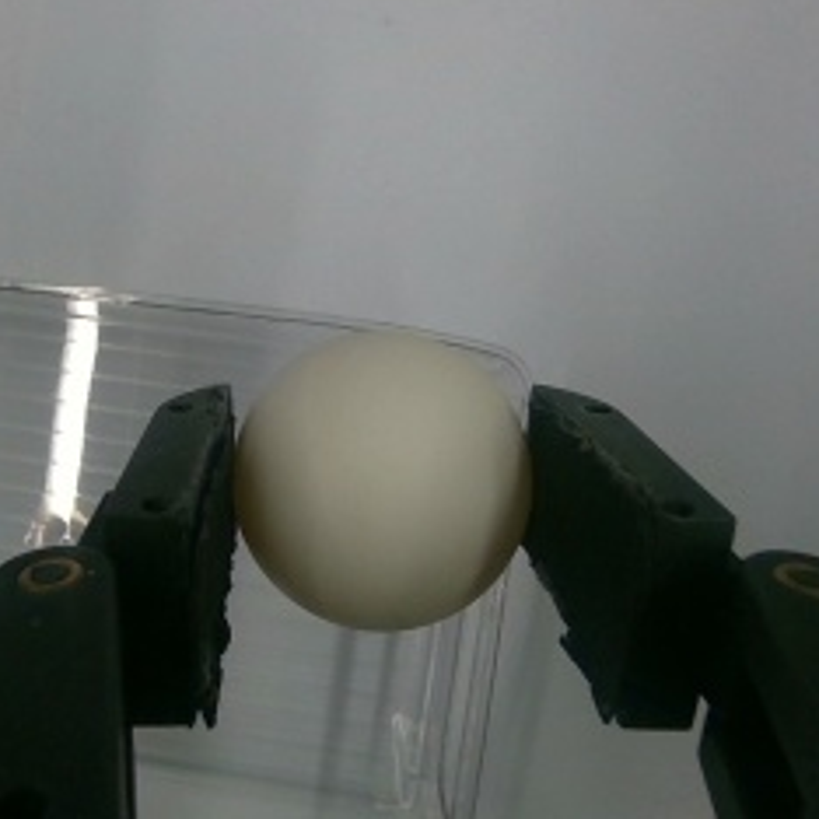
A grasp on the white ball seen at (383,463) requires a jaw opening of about three centimetres.
